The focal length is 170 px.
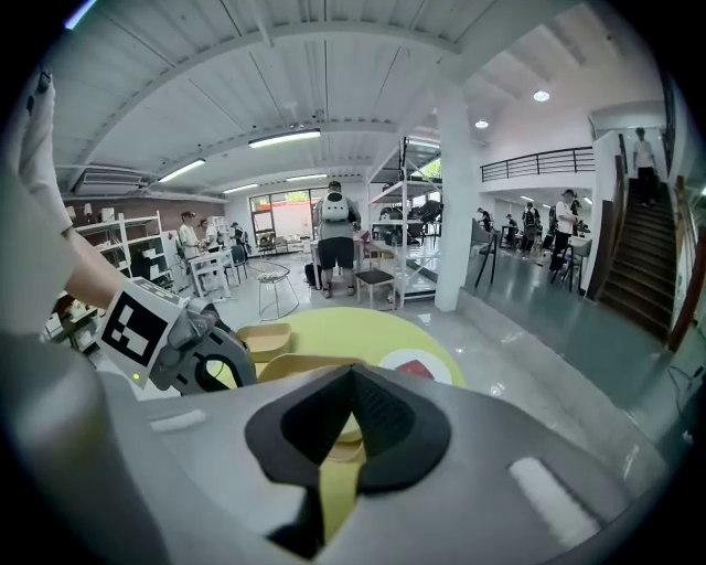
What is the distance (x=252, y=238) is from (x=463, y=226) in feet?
17.80

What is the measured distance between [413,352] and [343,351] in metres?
0.17

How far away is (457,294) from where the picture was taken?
1.79 m

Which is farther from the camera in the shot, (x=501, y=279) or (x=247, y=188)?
(x=247, y=188)

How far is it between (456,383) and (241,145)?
12.816 ft

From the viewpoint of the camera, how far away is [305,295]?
99.79 inches

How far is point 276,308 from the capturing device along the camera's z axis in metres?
2.16

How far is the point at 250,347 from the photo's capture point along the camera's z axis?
421 mm

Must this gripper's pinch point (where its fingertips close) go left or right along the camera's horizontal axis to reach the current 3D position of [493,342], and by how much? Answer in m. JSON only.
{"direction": "right", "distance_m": 1.334}

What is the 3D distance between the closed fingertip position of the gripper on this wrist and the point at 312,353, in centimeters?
33.7

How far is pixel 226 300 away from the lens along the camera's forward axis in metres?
2.46

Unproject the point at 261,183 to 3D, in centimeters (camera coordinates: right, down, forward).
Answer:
(-270.6, -293.7, 412.3)

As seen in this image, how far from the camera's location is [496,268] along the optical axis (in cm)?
232.2

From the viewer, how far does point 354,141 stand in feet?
10.01

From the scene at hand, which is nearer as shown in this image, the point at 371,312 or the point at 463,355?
the point at 371,312

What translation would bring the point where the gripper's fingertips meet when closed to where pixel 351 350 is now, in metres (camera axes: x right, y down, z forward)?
(0.000, 0.117, 0.300)

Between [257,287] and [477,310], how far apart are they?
3446 millimetres

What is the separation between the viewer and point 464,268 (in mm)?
1676

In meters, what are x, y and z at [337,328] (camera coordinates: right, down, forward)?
(-0.053, 0.138, 0.503)

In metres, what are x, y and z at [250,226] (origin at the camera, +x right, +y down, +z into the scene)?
(-3.217, -1.773, 4.589)

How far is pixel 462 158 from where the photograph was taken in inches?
50.33

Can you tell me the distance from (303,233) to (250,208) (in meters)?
1.87

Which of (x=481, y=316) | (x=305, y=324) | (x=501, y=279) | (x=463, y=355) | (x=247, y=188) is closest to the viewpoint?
(x=305, y=324)

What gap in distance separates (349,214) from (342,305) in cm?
115.8

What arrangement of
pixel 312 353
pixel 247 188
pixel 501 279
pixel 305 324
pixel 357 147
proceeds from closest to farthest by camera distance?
pixel 312 353, pixel 305 324, pixel 501 279, pixel 357 147, pixel 247 188

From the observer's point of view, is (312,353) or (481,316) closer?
(312,353)

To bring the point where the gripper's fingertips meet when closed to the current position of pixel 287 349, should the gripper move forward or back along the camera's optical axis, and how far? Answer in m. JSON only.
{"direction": "forward", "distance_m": 0.282}
